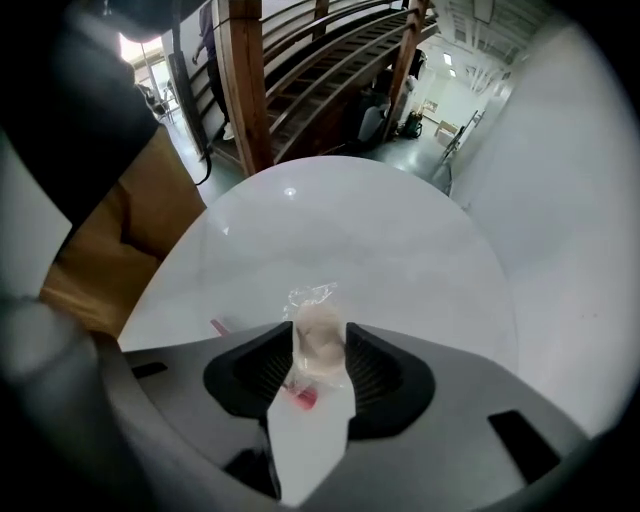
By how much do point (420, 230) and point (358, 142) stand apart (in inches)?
72.04

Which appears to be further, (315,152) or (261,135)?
(315,152)

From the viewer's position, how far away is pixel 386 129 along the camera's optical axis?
5.636 feet

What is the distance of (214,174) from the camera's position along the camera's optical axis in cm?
108.9

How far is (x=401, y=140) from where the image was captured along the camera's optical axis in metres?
2.066

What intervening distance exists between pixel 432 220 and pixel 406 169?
2.056 metres

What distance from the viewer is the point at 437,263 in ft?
0.587

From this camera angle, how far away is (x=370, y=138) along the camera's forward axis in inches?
62.84

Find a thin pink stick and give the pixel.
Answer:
(218, 326)

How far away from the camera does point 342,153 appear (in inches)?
61.56

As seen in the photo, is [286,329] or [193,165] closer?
[286,329]

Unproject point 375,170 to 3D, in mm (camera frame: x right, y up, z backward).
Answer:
(103, 150, -250)

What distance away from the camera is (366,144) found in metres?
1.633

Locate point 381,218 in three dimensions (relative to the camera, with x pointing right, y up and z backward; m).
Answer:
(0.090, 0.049, -0.210)

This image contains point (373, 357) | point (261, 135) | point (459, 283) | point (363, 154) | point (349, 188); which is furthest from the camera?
point (363, 154)

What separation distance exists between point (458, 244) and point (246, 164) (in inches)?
37.59

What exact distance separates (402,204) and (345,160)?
0.443 feet

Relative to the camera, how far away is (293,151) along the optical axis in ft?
3.585
